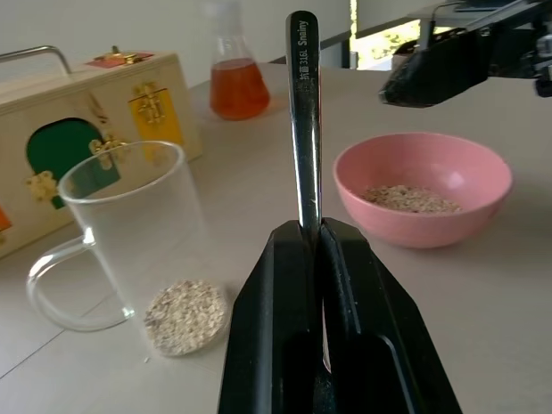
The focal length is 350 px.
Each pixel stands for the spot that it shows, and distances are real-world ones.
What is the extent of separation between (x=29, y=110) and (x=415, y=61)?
0.320 m

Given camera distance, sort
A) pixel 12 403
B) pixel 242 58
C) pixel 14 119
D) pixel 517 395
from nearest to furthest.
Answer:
pixel 517 395 → pixel 12 403 → pixel 14 119 → pixel 242 58

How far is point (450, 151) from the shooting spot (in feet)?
0.995

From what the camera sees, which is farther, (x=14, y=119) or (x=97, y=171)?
(x=14, y=119)

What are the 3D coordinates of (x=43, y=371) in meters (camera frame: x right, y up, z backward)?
(-0.154, -0.110, -0.229)

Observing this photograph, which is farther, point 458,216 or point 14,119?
point 14,119

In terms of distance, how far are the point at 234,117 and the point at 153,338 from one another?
39.3 cm

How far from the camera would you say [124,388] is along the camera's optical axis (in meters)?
0.212

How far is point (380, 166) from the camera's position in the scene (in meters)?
0.333

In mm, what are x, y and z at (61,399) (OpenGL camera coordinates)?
(-131, -118, -211)

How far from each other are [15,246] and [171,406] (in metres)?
0.252

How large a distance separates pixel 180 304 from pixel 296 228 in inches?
6.73

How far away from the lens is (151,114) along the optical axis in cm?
39.2

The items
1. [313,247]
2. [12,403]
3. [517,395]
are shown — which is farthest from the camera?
[12,403]

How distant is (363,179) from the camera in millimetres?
330

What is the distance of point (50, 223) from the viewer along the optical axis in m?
0.354

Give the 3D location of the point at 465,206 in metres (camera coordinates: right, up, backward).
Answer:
(0.153, 0.001, -0.283)

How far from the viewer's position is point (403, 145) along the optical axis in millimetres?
325

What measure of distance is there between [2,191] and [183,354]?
23.5 cm

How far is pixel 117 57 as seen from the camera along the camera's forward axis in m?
0.395

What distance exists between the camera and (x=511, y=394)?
0.594 ft

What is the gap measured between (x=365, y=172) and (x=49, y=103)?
29.9 centimetres
